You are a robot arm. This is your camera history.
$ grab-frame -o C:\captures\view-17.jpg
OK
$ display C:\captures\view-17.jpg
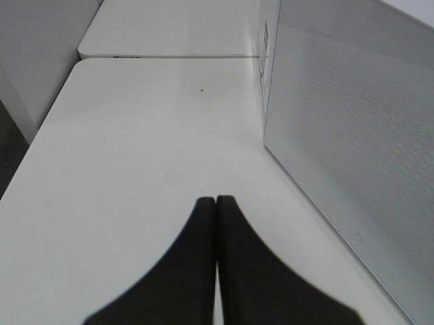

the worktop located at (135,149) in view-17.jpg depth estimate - 48 cm.
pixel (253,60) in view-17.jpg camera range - 63 cm.
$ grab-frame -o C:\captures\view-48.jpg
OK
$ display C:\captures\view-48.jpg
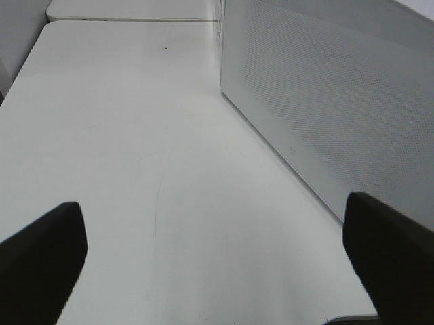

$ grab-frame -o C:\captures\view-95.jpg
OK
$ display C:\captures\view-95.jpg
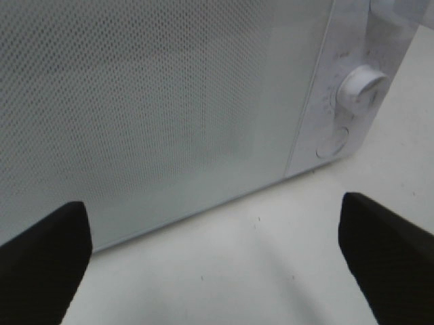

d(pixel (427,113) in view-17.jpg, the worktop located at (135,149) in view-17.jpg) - 36 cm.
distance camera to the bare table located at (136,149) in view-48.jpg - 46 cm.
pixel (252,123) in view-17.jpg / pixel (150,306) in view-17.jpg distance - 46 cm.
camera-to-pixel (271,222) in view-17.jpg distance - 39 cm.
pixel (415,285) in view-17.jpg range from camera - 29 cm.
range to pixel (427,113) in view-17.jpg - 22 cm.
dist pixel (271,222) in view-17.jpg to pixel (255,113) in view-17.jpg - 19 cm.
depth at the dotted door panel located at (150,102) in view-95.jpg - 19 cm.
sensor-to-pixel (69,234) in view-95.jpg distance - 10 cm.
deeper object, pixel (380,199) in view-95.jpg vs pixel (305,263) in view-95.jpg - Pixel (380,199) in view-95.jpg.
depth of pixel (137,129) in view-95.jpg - 20 cm.
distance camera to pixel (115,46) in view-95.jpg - 17 cm.
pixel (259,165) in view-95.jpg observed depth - 28 cm.
